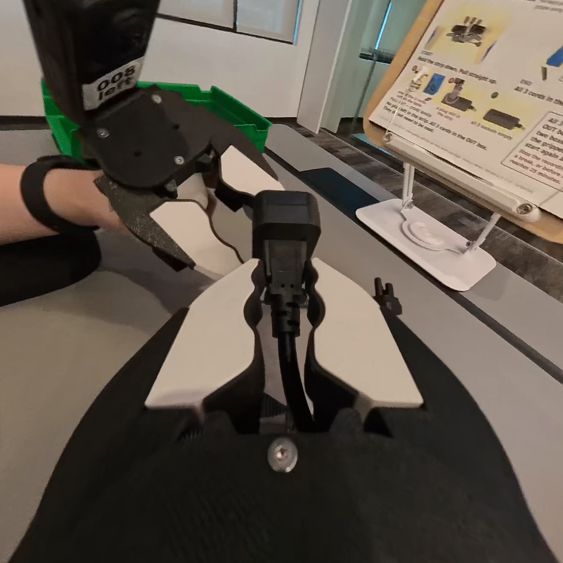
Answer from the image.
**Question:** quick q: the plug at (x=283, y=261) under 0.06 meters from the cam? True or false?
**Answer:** false

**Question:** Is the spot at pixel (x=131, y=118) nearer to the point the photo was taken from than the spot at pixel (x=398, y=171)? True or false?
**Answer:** true

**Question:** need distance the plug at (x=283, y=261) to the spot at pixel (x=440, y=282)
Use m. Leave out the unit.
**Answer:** 0.345

